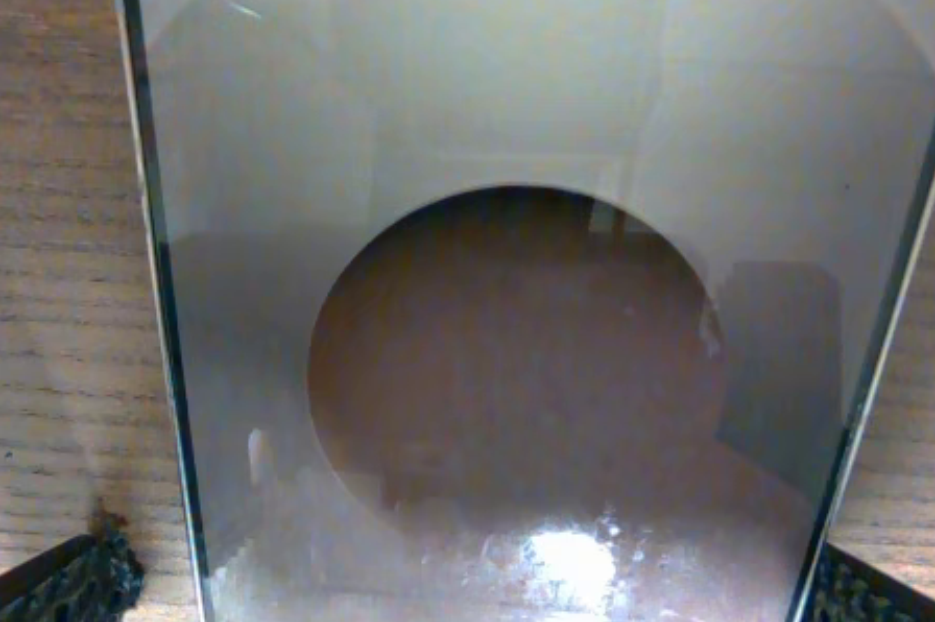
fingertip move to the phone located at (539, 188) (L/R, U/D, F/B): 0.4 inches right, 2.2 inches up, 0.0 inches forward
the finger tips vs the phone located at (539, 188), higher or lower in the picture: lower
